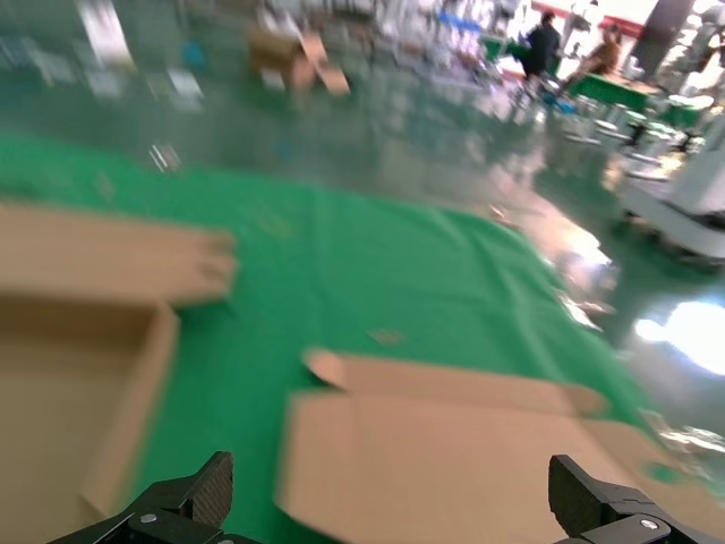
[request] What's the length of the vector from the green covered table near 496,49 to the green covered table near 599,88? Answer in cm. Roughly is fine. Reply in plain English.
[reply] A straight line from the green covered table near 496,49 to the green covered table near 599,88 would be 221 centimeters long.
